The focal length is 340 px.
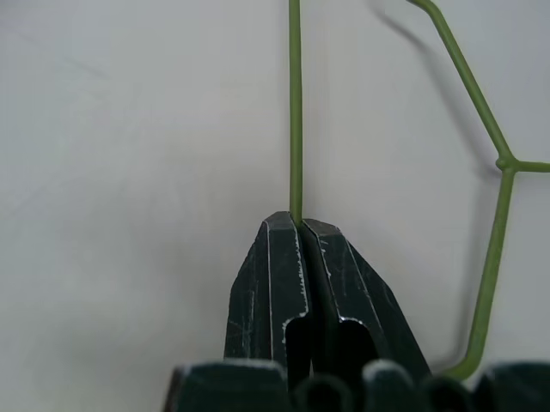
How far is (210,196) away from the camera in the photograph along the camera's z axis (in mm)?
126

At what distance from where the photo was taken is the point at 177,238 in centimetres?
11.7

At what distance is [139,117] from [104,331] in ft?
0.266

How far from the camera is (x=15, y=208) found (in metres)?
0.112

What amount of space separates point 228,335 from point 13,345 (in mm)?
76

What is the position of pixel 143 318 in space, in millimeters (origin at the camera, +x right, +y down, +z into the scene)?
(-40, 35, 104)

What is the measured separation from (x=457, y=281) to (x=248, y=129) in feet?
0.319

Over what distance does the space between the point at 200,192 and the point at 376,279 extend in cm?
7.8

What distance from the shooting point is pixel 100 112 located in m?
0.133

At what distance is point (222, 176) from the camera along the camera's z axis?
0.423ft

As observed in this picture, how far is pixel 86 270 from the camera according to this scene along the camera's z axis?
0.108 meters

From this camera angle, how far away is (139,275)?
110 mm

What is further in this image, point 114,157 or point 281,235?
point 114,157

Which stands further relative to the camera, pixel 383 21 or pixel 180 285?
pixel 383 21

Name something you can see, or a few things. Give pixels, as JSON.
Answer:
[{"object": "wire hanger", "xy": [294, 102]}]

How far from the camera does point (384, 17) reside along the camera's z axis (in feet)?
0.594

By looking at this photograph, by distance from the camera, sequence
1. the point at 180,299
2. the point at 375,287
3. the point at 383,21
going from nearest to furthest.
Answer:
the point at 375,287, the point at 180,299, the point at 383,21

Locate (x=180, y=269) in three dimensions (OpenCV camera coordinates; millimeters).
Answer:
(-30, 22, 113)
